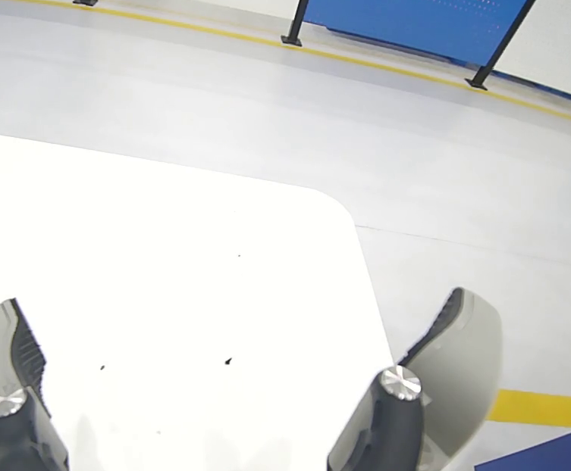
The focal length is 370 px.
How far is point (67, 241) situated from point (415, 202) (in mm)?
1656

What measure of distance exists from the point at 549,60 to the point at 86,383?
150.77 inches

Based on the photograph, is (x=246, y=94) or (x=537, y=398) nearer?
(x=537, y=398)

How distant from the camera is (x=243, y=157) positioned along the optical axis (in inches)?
64.59

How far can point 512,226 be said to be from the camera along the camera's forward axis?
6.105 feet

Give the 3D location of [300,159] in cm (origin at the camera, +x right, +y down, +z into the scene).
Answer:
(4.5, -33.7, 175.0)

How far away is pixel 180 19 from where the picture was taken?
256.8 cm

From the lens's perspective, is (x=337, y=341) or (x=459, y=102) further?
(x=459, y=102)

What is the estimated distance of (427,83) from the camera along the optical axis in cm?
290.4

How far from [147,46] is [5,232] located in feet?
7.42

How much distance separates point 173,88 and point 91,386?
194.1cm

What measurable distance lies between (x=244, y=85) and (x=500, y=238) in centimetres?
148.7

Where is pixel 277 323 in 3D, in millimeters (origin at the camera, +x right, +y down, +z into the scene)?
(-10, 76, 306)

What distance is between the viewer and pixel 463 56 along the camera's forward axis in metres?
3.02

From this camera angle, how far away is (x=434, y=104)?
2664mm

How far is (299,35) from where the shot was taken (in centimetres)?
281.4

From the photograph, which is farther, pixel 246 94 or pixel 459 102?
pixel 459 102

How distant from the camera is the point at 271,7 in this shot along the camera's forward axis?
2.63 m

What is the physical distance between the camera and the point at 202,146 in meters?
1.61

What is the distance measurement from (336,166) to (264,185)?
140.1 cm

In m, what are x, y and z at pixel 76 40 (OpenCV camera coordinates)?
(-1.196, -1.124, 2.000)

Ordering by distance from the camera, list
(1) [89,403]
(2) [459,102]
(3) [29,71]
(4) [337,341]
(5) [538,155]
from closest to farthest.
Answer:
(1) [89,403] → (4) [337,341] → (3) [29,71] → (5) [538,155] → (2) [459,102]

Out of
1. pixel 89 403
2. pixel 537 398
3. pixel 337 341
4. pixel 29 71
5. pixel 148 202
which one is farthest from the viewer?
pixel 29 71
